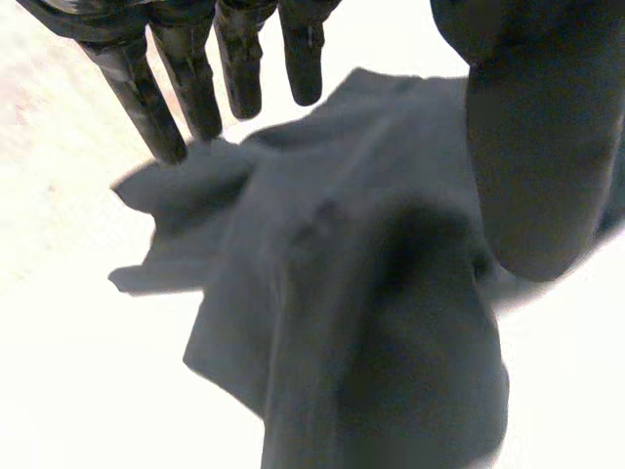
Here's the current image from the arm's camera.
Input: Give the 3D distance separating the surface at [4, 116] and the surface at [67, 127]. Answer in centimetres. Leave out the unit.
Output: 7.8
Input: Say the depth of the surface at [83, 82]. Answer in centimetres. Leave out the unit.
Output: 59.9
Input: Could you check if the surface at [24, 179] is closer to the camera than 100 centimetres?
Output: yes
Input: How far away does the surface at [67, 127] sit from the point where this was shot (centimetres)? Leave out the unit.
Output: 60.2
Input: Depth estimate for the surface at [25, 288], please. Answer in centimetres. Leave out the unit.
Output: 60.9
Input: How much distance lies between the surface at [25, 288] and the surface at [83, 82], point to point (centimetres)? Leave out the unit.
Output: 34.1
